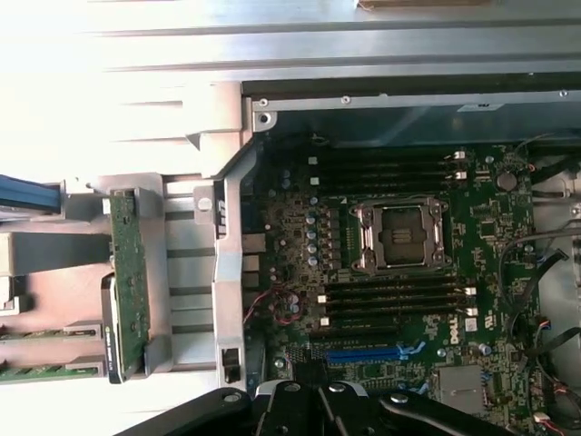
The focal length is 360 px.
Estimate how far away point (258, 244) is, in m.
0.331
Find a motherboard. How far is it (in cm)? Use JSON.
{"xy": [374, 245], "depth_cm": 35.5}
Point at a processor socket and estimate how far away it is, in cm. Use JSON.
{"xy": [402, 236], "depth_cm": 36.2}
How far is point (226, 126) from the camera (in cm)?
21.4
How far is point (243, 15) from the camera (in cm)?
39.2
